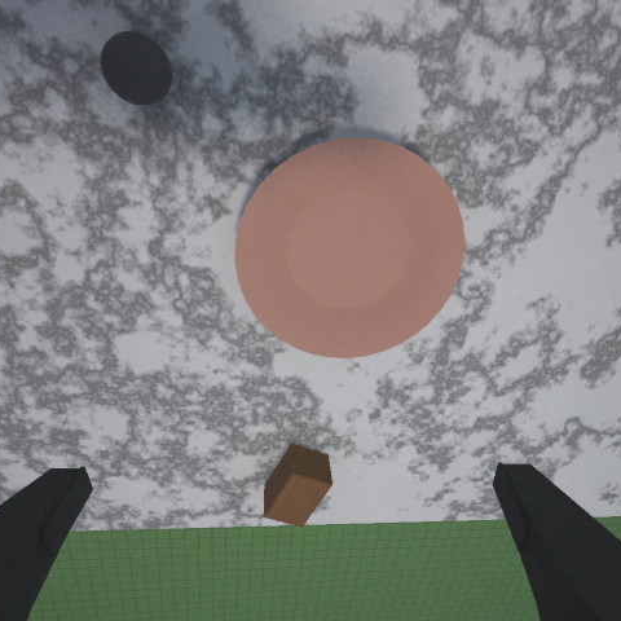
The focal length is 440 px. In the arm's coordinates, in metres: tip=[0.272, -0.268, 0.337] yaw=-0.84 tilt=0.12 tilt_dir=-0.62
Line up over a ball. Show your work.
Ball: pixel (136, 67)
Going straight down, the gripper lands at: (280, 212)
Offset right in the image: about -0.077 m
Offset up in the image: about 0.092 m
Image right, in the arm's axes = (cos(yaw), sin(yaw)) = (cos(-0.84), sin(-0.84)) = (0.667, -0.745)
Image up, in the arm's axes = (-sin(yaw), cos(yaw)) = (0.745, 0.667)
Move = offset right * image right + offset up * image up = -0.077 * (0.667, -0.745) + 0.092 * (0.745, 0.667) = (0.017, 0.119) m
Target = tip + move = (0.272, -0.268) + (0.017, 0.119) = (0.289, -0.149) m
Length of the move = sqrt(0.017^2 + 0.119^2) = 0.120 m
Lined up before moving (within 0.02 m)? 0.120 >= 0.02, so no
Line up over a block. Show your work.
Block: pixel (296, 485)
Going straight down, the gripper lands at: (280, 212)
Offset right in the image: about 0.000 m
Offset up in the image: about -0.253 m
Image right, in the arm's axes = (cos(yaw), sin(yaw)) = (cos(-0.84), sin(-0.84)) = (0.667, -0.745)
Image up, in the arm's axes = (-sin(yaw), cos(yaw)) = (0.745, 0.667)
Move = offset right * image right + offset up * image up = 0.000 * (0.667, -0.745) + (-0.253) * (0.745, 0.667) = (-0.188, -0.169) m
Target = tip + move = (0.272, -0.268) + (-0.188, -0.169) = (0.084, -0.437) m
Length of the move = sqrt((-0.188)^2 + (-0.169)^2) = 0.253 m
Lined up before moving (within 0.02 m)? 0.253 >= 0.02, so no
